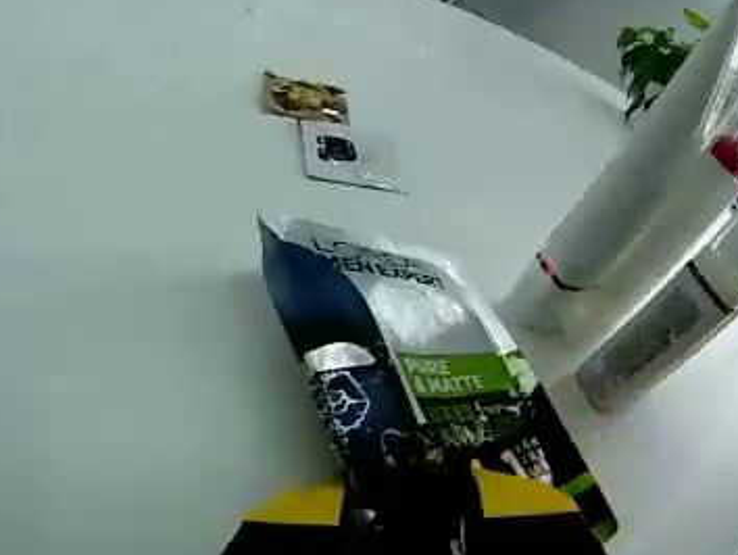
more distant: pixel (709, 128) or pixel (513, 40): Pixel (513, 40).
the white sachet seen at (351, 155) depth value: 10.3 inches.
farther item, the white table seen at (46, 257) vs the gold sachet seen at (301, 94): The gold sachet.
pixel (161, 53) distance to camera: 10.9 inches.
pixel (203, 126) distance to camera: 9.1 inches.
